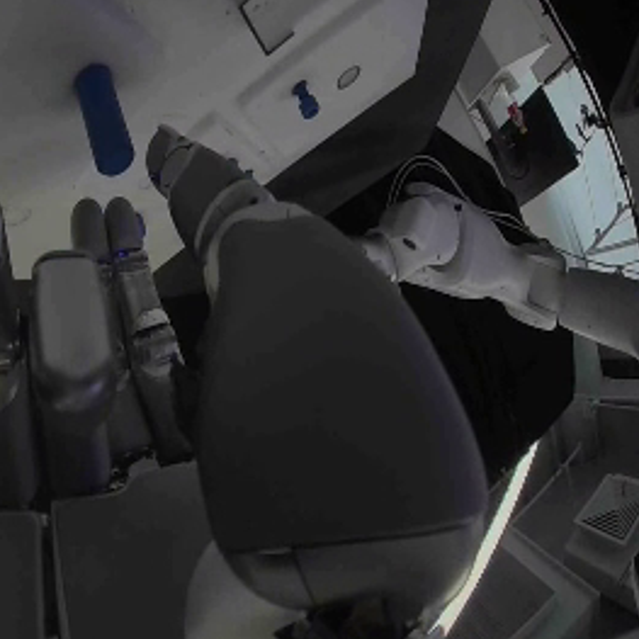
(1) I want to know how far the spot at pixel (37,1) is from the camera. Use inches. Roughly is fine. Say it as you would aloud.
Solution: two inches
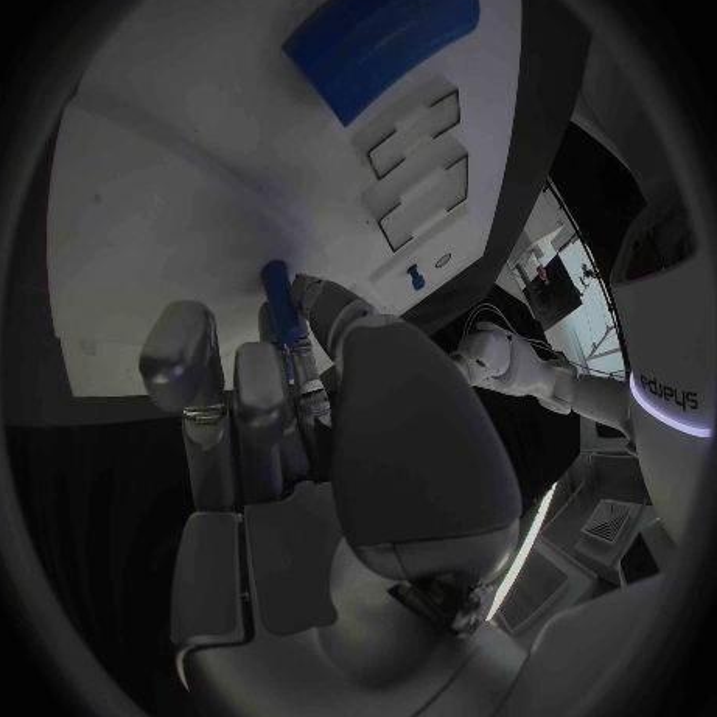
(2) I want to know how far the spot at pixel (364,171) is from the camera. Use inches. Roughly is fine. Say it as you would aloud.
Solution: four inches
